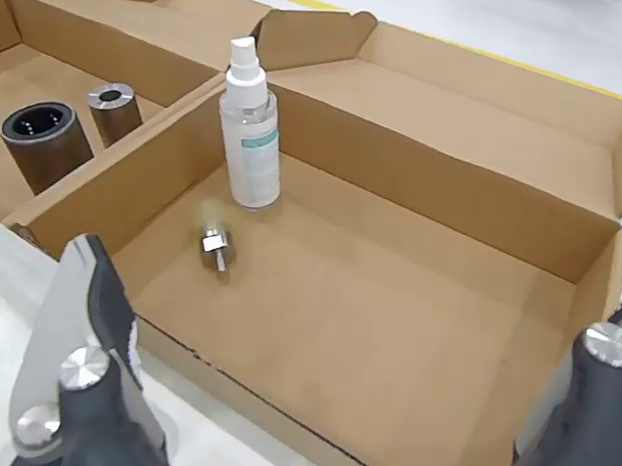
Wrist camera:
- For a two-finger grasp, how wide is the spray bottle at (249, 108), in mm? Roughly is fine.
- about 38 mm
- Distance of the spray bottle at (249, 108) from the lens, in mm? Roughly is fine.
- about 323 mm
